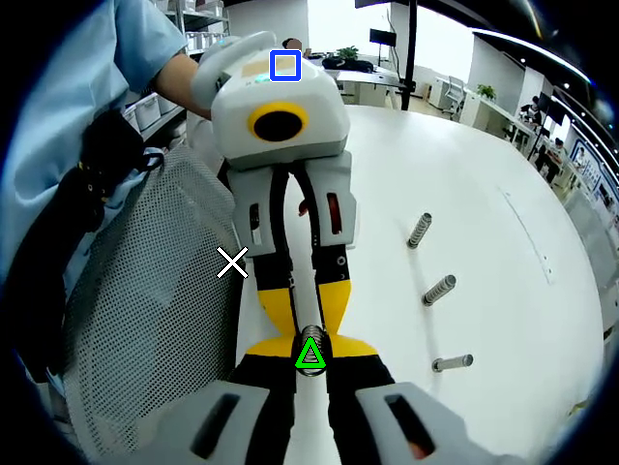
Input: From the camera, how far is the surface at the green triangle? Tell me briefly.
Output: About 9.8 cm.
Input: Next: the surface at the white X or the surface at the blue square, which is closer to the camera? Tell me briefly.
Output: The surface at the blue square.
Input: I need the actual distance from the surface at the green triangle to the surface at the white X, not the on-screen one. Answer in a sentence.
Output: The distance is about 19.5 cm.
